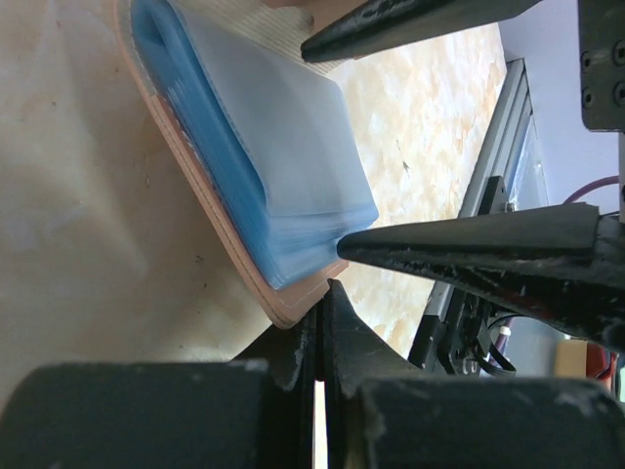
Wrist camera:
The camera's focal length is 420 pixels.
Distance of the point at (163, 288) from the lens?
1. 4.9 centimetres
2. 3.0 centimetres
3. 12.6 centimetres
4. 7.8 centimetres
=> 3. 12.6 centimetres
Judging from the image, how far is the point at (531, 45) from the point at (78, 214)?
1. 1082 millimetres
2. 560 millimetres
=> 2. 560 millimetres
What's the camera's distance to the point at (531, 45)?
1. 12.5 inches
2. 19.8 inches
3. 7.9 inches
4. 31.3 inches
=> 2. 19.8 inches
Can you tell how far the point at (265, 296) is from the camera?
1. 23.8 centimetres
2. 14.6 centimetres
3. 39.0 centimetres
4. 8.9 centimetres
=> 4. 8.9 centimetres
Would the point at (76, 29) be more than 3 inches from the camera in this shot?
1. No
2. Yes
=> 2. Yes
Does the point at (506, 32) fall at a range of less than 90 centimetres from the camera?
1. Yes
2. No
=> 1. Yes
